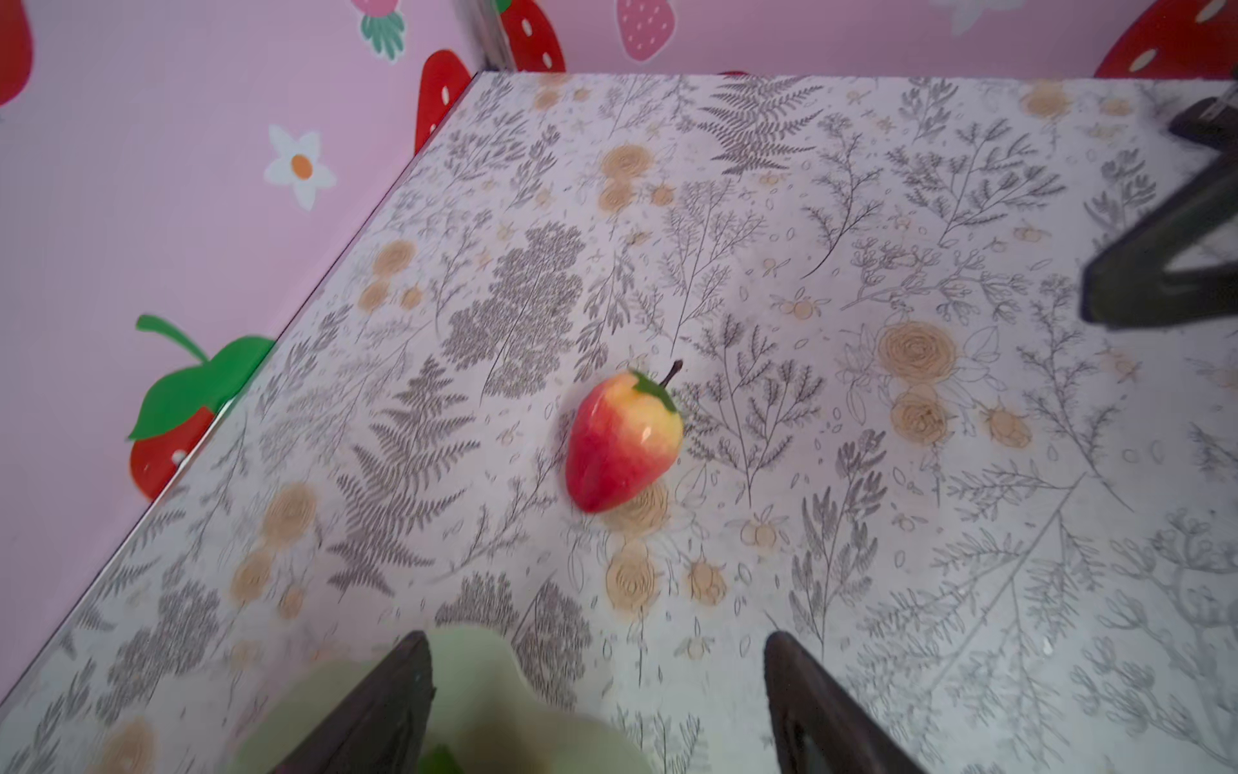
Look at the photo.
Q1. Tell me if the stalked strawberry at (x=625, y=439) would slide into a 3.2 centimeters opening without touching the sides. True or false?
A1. False.

